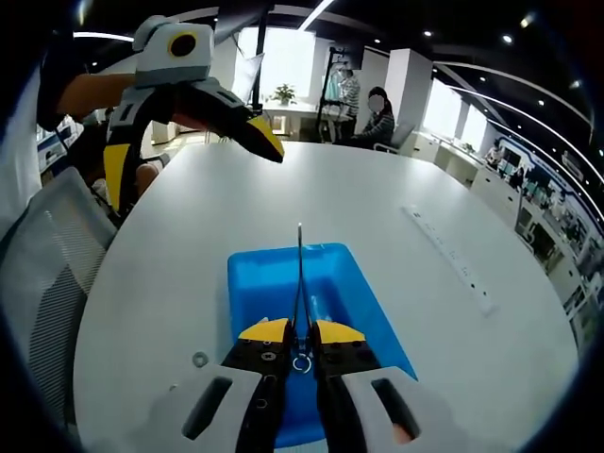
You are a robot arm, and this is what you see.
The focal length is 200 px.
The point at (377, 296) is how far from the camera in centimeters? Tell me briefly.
I'd estimate 22.2 centimetres.
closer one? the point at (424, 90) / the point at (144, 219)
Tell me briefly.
The point at (144, 219) is closer.
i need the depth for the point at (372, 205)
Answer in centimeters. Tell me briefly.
39.1 centimetres, roughly.
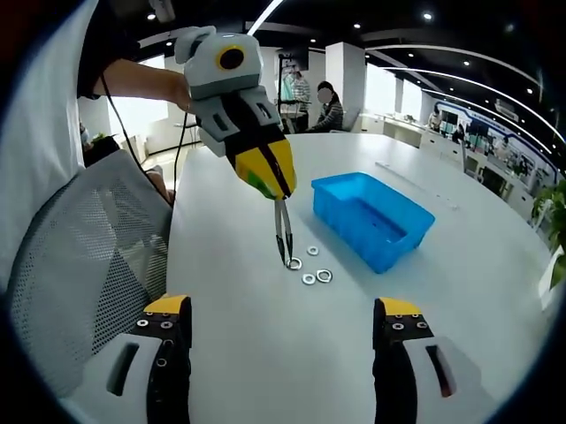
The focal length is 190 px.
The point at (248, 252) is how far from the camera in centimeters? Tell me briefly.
I'd estimate 22.9 centimetres.
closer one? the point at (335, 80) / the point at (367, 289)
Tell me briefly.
The point at (367, 289) is closer.
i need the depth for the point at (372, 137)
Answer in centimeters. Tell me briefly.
90.8 centimetres, roughly.
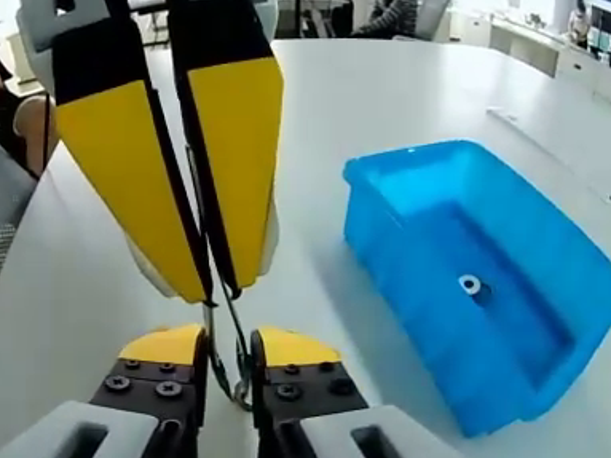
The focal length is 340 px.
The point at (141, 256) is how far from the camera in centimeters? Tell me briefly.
I'd estimate 5.9 centimetres.
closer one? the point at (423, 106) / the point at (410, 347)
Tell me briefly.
The point at (410, 347) is closer.
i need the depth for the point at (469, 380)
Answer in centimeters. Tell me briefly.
12.3 centimetres, roughly.
